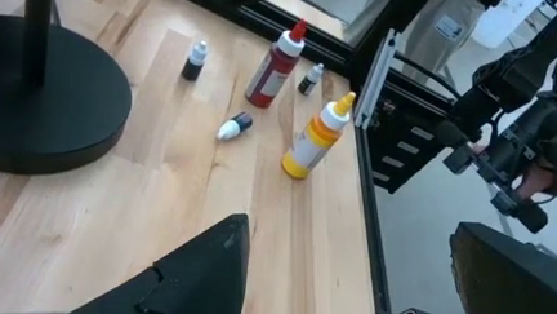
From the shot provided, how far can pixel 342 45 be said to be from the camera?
26.35 inches

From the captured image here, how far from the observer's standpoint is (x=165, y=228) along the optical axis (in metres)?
0.356

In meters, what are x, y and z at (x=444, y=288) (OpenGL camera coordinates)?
(0.726, -0.576, -1.759)

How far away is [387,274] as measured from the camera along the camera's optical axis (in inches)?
17.89

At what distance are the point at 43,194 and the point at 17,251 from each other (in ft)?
0.158

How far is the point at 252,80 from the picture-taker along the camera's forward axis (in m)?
0.507

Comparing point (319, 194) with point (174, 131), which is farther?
point (319, 194)

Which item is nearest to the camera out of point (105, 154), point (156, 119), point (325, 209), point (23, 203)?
point (23, 203)

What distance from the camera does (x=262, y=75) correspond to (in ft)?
1.600

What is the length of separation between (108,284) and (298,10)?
554 mm

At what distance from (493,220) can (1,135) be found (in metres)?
2.492

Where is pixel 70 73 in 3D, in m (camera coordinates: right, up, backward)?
(-0.179, 0.072, -0.377)

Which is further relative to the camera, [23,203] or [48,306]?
[23,203]

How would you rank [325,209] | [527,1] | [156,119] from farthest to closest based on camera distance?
[527,1] → [325,209] → [156,119]

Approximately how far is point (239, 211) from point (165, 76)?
6.96 inches

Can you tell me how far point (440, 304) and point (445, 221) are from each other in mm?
514

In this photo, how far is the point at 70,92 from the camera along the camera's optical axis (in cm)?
36.5

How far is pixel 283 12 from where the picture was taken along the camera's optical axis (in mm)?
654

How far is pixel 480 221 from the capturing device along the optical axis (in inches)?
88.17

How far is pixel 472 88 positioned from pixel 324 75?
271 mm

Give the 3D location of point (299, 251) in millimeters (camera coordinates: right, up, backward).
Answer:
(21, -92, -405)

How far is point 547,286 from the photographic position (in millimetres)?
66

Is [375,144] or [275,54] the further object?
[375,144]
